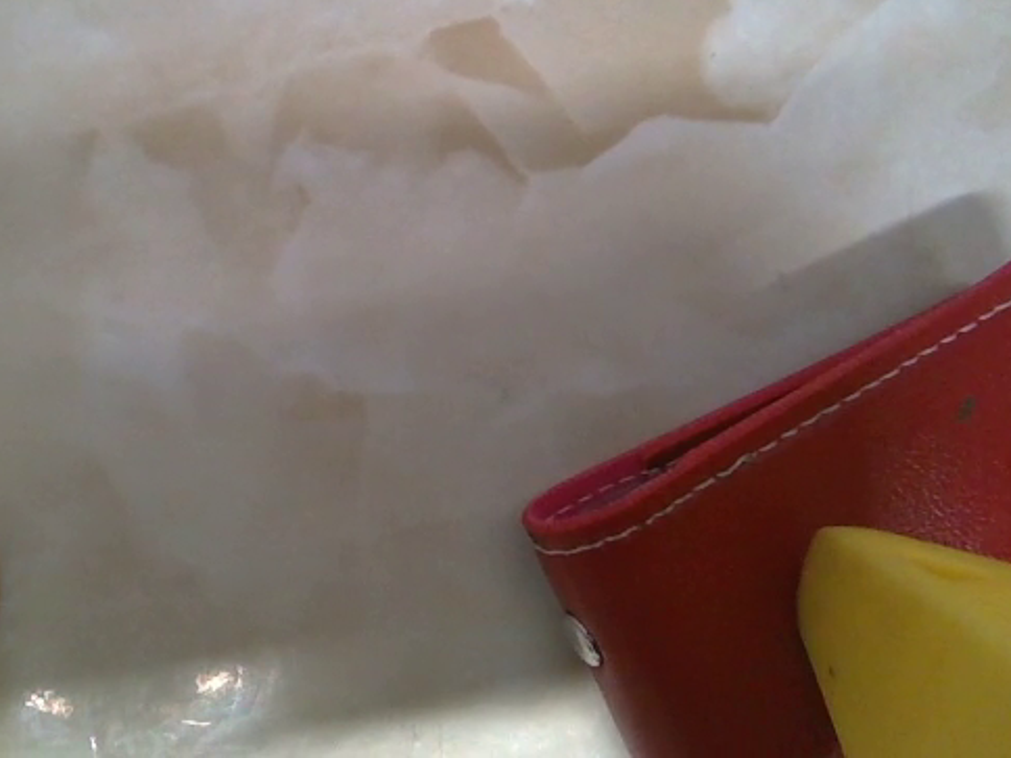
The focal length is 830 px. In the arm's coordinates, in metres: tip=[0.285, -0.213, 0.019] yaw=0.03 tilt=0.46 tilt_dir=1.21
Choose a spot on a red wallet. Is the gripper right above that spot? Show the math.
Red wallet: at (926, 433)
Spot straight below the gripper: (379, 538)
Error right in the picture: about 0.061 m
Error up in the picture: about 0.015 m
Picture right, in the arm's axes = (cos(yaw), sin(yaw)) = (cos(0.03), sin(0.03)) = (1.000, 0.030)
Picture up, in the arm's axes = (-sin(yaw), cos(yaw)) = (-0.030, 1.000)
Move = error right * picture right + error up * picture up = 0.061 * (1.000, 0.030) + 0.015 * (-0.030, 1.000) = (0.061, 0.017) m
Goal = tip + move = (0.285, -0.213) + (0.061, 0.017) = (0.346, -0.196) m
Distance to move = sqrt(0.061^2 + 0.017^2) = 0.063 m
Lined up (within 0.02 m)? 0.063 >= 0.02, so no
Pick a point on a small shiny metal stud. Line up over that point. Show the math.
Small shiny metal stud: at (577, 633)
Spot straight below the gripper: (379, 538)
Error right in the picture: about 0.022 m
Error up in the picture: about -0.010 m
Picture right, in the arm's axes = (cos(yaw), sin(yaw)) = (cos(0.03), sin(0.03)) = (1.000, 0.030)
Picture up, in the arm's axes = (-sin(yaw), cos(yaw)) = (-0.030, 1.000)
Move = error right * picture right + error up * picture up = 0.022 * (1.000, 0.030) + (-0.010) * (-0.030, 1.000) = (0.022, -0.009) m
Goal = tip + move = (0.285, -0.213) + (0.022, -0.009) = (0.307, -0.222) m
Distance to move = sqrt(0.022^2 + (-0.009)^2) = 0.024 m
Lined up to begin with (within 0.02 m)? 0.024 >= 0.02, so no
